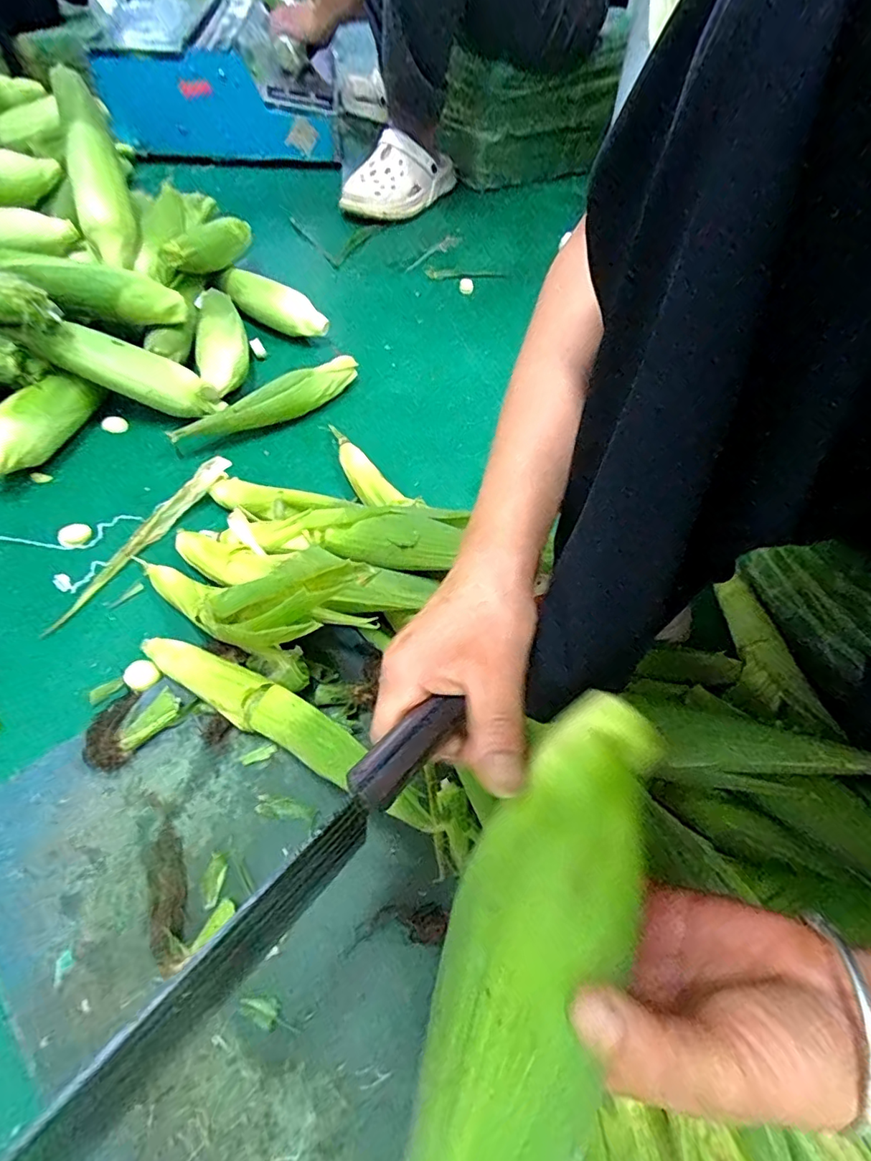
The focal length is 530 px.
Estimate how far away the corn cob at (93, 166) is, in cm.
64.5
